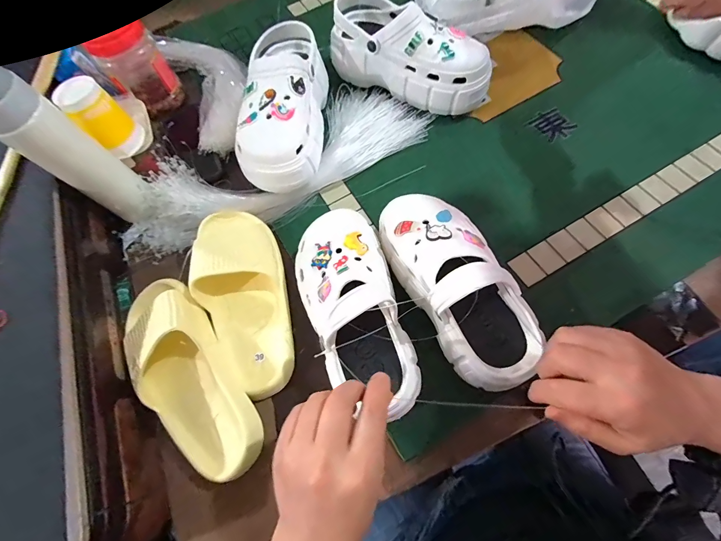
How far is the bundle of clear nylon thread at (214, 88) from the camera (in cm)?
58.8
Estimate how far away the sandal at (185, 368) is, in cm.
37.6
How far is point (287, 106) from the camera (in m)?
0.432
